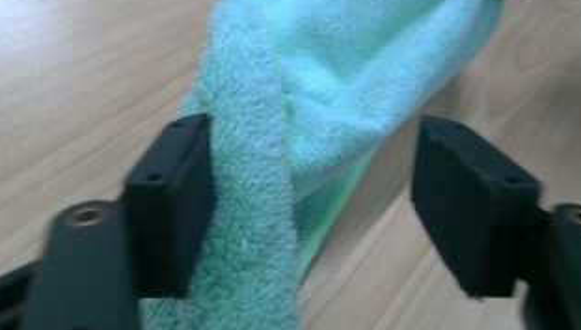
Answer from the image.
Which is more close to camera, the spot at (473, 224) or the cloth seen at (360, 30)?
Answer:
spot at (473, 224)
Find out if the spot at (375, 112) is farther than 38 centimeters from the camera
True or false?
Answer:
False.
